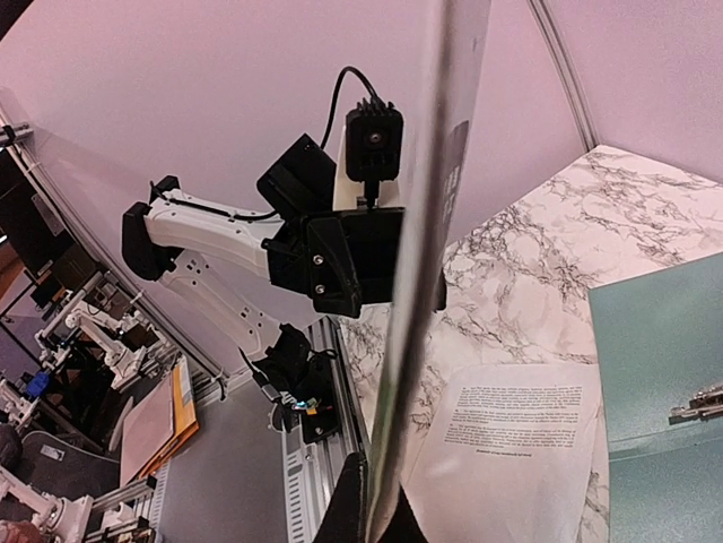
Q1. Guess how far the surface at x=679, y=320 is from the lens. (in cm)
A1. 35.6 centimeters

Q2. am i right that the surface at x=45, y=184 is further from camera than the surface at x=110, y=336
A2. no

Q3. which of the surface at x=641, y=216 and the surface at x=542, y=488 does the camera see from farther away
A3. the surface at x=641, y=216

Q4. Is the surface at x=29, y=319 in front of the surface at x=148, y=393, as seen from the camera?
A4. no

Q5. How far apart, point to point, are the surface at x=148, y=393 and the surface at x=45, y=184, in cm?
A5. 76.7 centimeters

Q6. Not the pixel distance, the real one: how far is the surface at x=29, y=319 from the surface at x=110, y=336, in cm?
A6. 288.1 centimeters

